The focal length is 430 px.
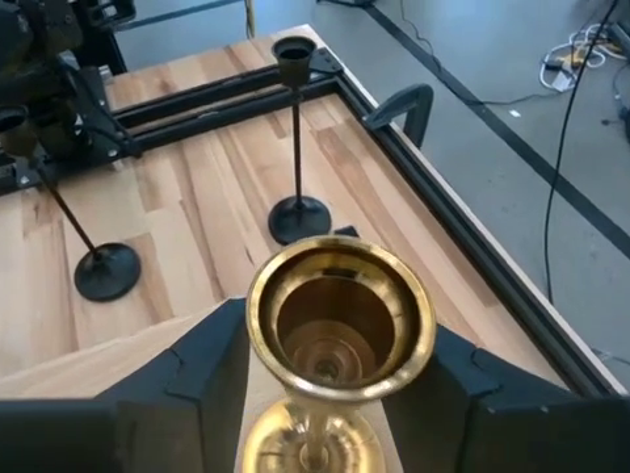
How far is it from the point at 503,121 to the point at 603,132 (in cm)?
38.2

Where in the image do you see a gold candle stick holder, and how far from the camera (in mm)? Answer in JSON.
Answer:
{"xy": [337, 322], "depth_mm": 91}

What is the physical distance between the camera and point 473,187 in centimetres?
166.6

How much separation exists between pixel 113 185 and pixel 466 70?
2.022 metres

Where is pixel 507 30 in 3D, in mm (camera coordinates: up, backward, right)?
(1073, -2313, 998)

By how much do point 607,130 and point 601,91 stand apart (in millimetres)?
267

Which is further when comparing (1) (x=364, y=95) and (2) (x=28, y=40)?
(1) (x=364, y=95)

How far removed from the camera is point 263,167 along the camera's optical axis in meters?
0.519

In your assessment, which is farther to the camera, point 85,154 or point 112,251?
point 85,154

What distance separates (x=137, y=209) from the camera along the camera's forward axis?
47.9cm

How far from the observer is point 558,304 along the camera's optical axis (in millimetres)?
1380

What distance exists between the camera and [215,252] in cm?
44.7

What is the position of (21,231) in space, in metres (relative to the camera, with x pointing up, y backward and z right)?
(0.005, -0.458, -0.339)

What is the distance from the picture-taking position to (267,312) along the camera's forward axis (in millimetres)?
78

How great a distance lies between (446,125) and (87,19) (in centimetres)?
175.4

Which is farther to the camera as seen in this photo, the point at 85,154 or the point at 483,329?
the point at 85,154

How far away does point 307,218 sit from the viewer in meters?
0.470

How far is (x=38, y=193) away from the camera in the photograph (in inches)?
19.27
